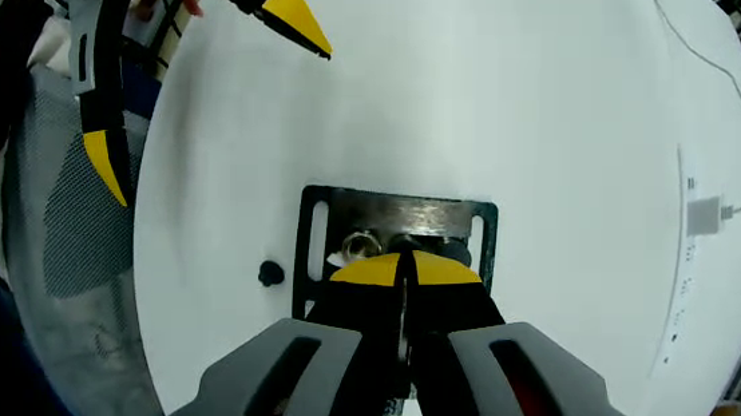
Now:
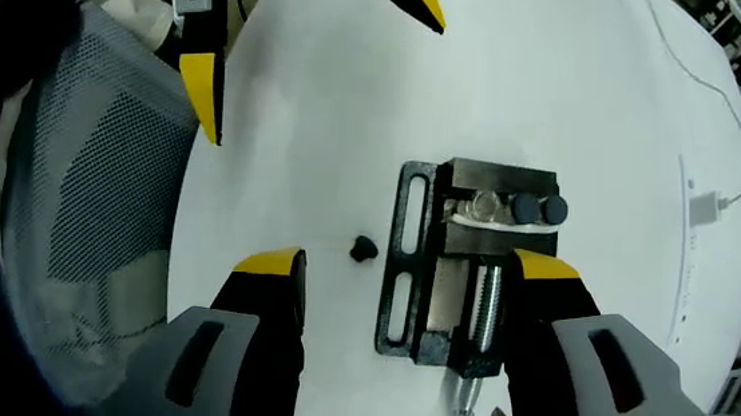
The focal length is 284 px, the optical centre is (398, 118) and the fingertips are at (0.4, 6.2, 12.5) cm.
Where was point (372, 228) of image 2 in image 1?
[280, 253]
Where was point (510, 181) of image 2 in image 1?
[402, 216]
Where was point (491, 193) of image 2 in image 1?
[365, 231]
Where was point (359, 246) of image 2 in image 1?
[266, 272]
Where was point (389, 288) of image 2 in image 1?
[299, 314]
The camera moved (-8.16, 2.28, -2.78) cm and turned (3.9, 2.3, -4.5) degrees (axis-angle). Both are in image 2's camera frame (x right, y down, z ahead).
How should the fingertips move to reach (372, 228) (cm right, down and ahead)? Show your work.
In image 1: (280, 253)
Lens distortion: too large to triangulate
Depth by eye ≈ 19.4 cm
Right of the camera ≈ -1.9 cm
Down from the camera ≈ 7.9 cm
From the fingertips = (right, down, depth) - fingertips = (-1.9, 7.9, 19.4) - (0.4, 6.2, 12.5) = (-2.3, 1.7, 6.9) cm
If I closed now, would that point be between the fingertips? no
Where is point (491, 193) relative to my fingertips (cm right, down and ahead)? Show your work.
In image 1: (365, 231)
Lens distortion: small
Corrected for the turn = (365, 231) rotated by (-3.9, -2.3, 4.5) degrees = (342, 251)
Disparity in x = 342 - 491 = -149 px
Pixels from centre = 342 - 398 = -56 px
Depth = (focal length * move right - pixels from centre * move ahead) / disparity = (284 * (-8.16) - (-56) * (-2.78)) / (-149) = (-2317.44 - 155.68) / (-149) = -2473.12 / (-149) = 16.6 cm
Right of the camera ≈ 5.8 cm
Down from the camera ≈ 4.7 cm
From the fingertips = (right, down, depth) - fingertips = (5.8, 4.7, 16.6) - (0.4, 6.2, 12.5) = (5.4, -1.5, 4.1) cm
If I closed now, would that point be between the fingertips? no
